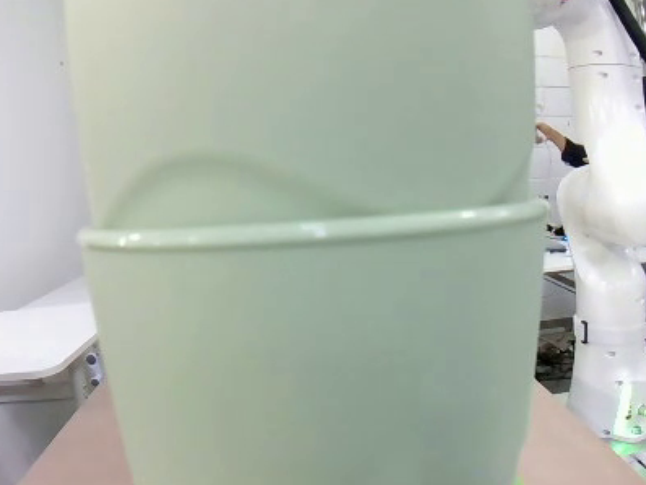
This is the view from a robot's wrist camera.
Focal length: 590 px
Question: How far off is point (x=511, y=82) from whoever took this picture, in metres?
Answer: Roughly 0.071 m from the viewpoint.

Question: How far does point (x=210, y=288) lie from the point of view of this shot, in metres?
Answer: Somewhere near 0.065 m.

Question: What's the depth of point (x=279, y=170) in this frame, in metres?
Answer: Approximately 0.063 m.

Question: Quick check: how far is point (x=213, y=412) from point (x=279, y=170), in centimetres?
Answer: Estimated: 3.1 cm.

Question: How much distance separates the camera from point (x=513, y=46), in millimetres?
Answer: Its depth is about 71 mm.

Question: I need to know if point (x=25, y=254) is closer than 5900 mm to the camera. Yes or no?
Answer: Yes

